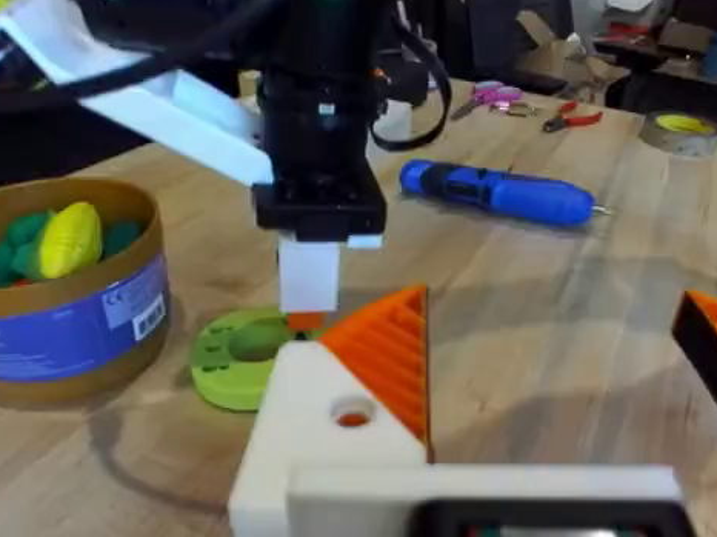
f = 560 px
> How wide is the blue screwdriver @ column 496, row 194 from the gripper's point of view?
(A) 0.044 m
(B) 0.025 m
A
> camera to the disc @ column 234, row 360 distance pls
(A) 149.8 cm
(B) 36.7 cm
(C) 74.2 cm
B
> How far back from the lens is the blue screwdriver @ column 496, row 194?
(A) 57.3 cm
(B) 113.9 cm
A
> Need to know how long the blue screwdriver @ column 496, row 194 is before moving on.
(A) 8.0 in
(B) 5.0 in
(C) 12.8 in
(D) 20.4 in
A
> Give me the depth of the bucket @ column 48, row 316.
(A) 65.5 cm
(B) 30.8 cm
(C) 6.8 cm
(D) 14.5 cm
B
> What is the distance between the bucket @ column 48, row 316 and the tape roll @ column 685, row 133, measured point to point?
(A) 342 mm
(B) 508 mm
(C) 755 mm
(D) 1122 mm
C
